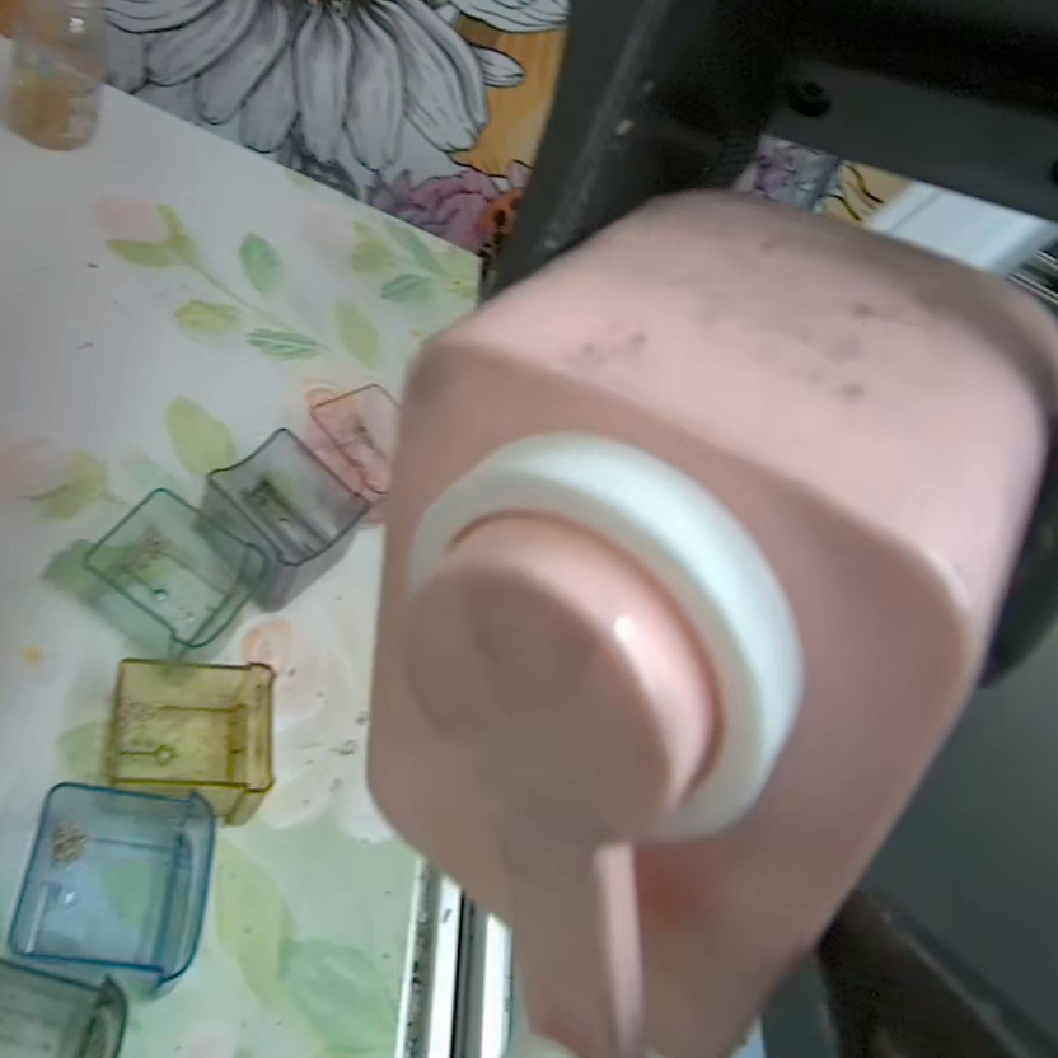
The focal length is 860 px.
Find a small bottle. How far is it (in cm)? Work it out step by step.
Pixel: (56, 52)
Edges: (15, 46), (106, 53)
Size in the image = √((106 - 15)² + (53 - 46)²) = 91 px
True size ≈ 5.0 cm
Depth = focal length × true size / size in the image = 860 × 5.0 / 91 = 47.3 cm
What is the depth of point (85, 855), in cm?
30.4
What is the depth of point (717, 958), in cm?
8.5
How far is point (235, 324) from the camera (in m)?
0.497
